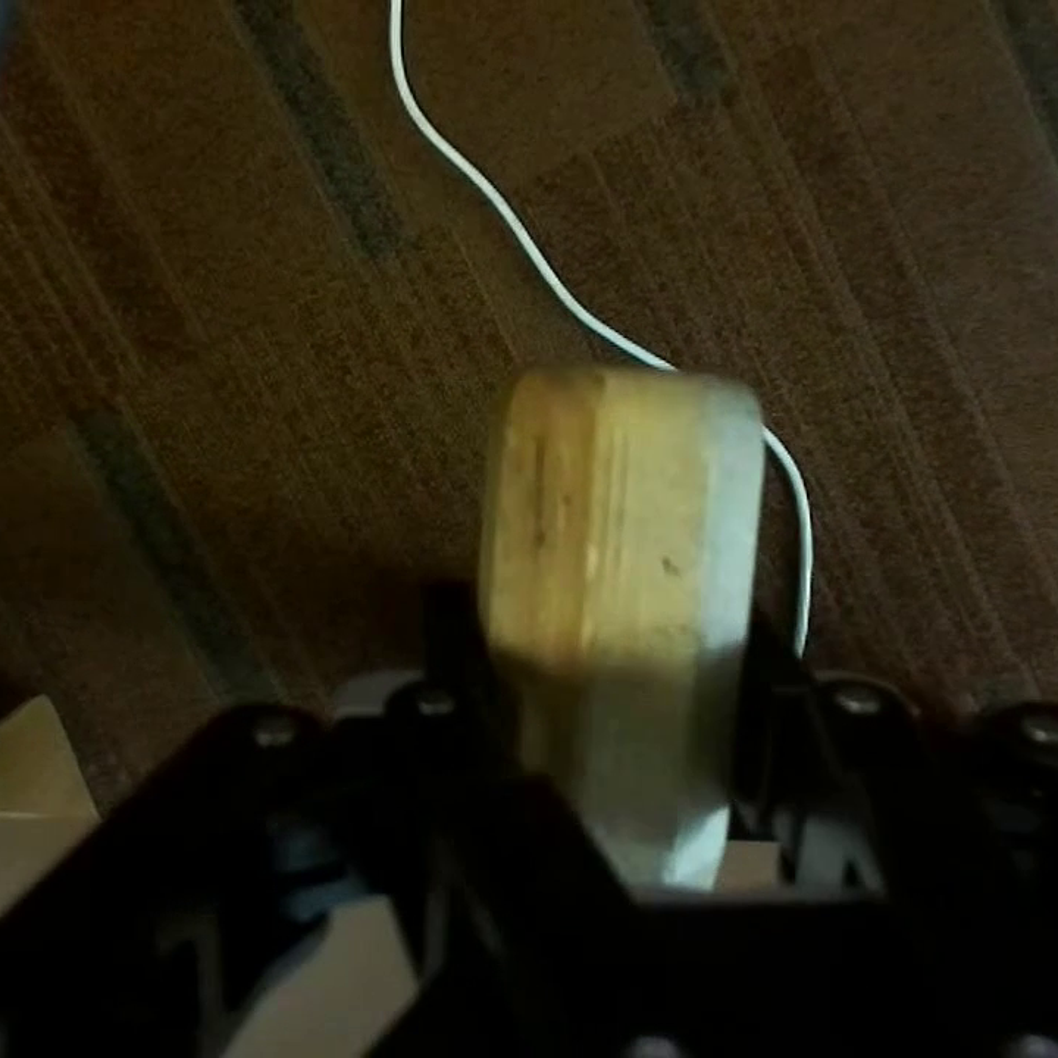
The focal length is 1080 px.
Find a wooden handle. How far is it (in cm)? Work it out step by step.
Position in the image: (623, 497)
Edge pixels: (484, 612), (744, 638)
Span in pixels = √((744 − 484)² + (638 − 612)²) = 261 px
True span ≈ 3.4 cm
Depth = focal length × true span / span in pixels = 1080 × 3.4 / 261 = 14.1 cm
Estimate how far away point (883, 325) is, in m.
1.014
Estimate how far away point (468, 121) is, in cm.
96.8
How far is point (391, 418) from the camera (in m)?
0.999
